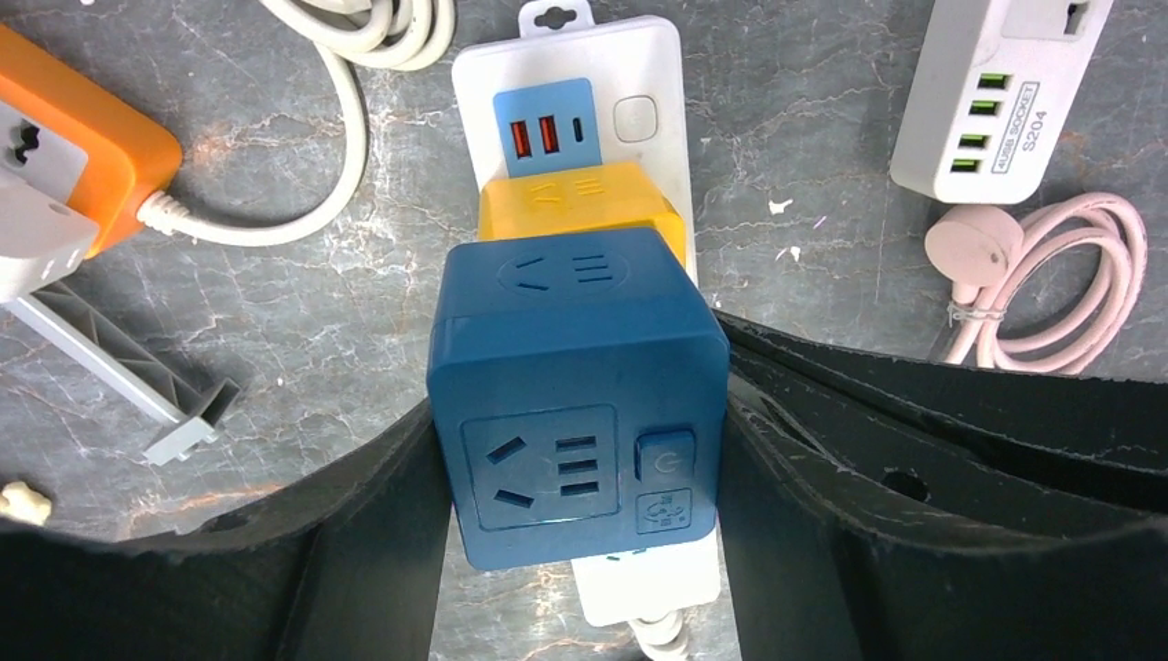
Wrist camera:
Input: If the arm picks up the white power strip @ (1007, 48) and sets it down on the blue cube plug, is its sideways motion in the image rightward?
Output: no
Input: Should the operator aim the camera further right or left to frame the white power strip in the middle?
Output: right
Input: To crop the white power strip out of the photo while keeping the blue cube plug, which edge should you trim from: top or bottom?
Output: top
